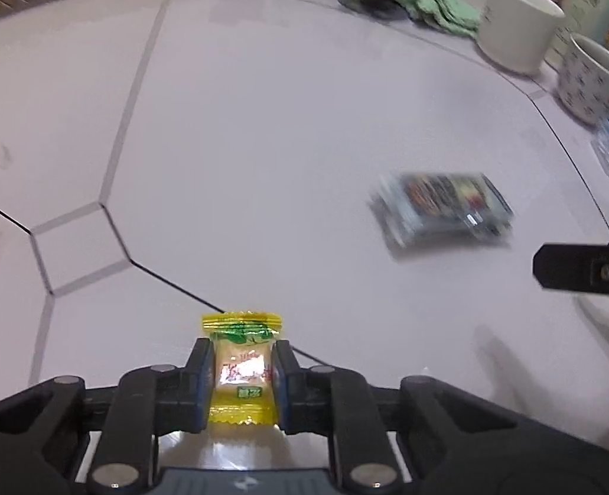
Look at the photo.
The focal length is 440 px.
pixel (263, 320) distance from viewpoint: 7 in
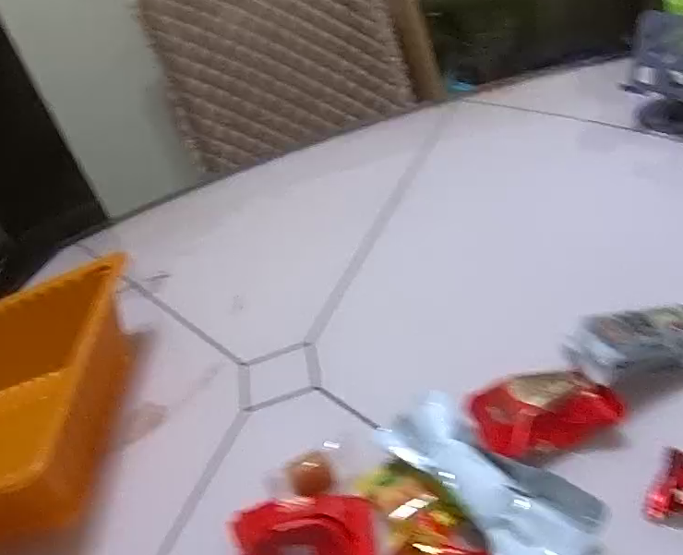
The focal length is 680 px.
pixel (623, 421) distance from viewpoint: 11 in
